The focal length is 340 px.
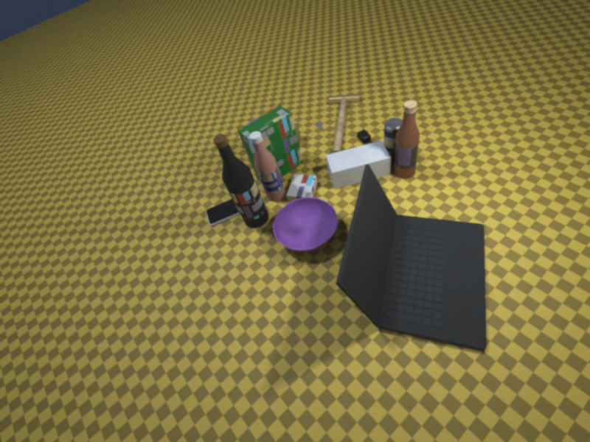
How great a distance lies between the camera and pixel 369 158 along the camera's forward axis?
0.963m

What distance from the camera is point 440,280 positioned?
2.503 ft

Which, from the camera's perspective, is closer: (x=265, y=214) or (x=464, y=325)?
(x=464, y=325)

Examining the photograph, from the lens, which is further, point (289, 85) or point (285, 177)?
point (289, 85)

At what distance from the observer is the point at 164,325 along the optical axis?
0.843 meters

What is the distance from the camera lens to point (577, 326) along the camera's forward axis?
0.664 metres

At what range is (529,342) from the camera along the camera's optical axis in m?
0.664

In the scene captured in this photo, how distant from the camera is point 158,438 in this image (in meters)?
0.689

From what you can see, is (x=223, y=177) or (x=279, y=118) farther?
(x=279, y=118)

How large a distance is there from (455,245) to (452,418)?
1.223 ft

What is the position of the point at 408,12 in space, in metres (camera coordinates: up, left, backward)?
(0.994, -0.544, -1.601)

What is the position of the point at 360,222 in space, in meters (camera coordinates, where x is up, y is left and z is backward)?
(-0.004, -0.138, -0.710)

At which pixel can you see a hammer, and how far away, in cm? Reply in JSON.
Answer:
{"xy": [341, 116], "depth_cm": 117.6}

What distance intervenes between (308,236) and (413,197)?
312 mm

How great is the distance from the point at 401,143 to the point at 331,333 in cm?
51.7

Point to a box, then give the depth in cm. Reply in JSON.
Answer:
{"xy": [302, 187], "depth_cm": 100.2}

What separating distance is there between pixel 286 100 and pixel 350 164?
1.775ft

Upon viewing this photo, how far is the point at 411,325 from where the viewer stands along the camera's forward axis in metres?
0.715

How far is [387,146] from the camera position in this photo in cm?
98.3

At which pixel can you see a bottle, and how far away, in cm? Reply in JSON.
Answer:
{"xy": [267, 169], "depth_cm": 92.3}
